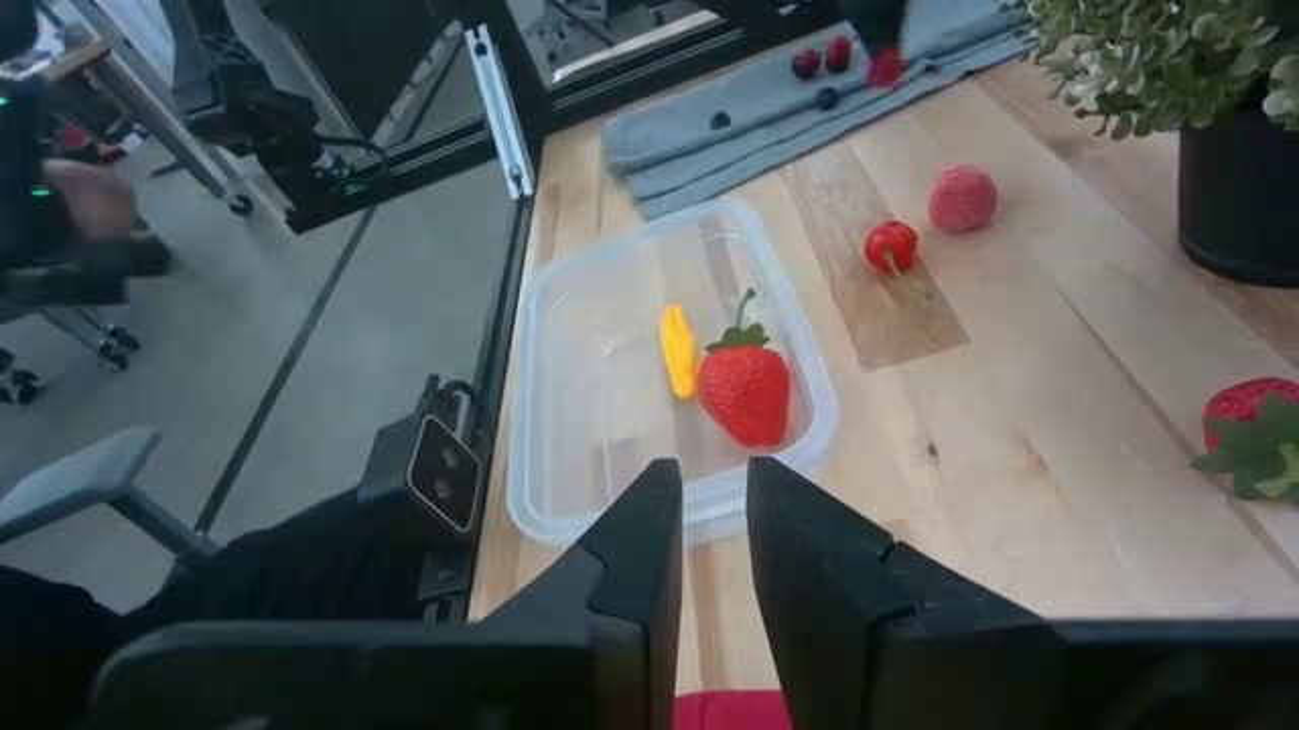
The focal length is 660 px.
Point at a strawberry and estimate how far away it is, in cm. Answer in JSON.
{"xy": [1249, 436], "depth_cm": 19.4}
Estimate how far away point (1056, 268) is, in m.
0.293
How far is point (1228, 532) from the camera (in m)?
0.198
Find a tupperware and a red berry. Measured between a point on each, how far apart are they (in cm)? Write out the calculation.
Tupperware: pixel (532, 325), depth ≈ 31.2 cm
Red berry: pixel (890, 246), depth ≈ 31.9 cm
Offset in the image plane ≈ 17.6 cm
Depth offset = 31.9 - 31.2 = 0.7 cm
Straight-line distance = sqrt(offset in the image plane^2 + depth offset^2) = sqrt(17.6^2 + 0.7^2) = 17.6 cm
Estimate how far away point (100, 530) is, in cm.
202.9
